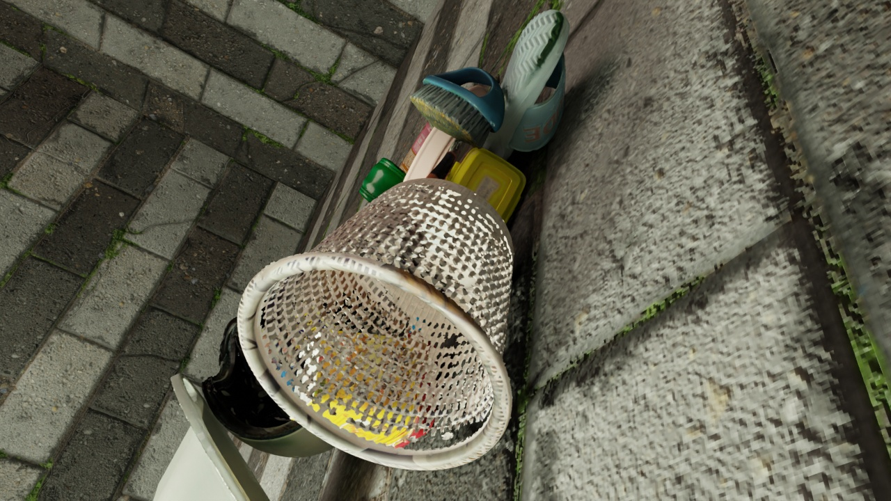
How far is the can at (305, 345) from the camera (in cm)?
73.6
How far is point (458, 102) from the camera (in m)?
0.63
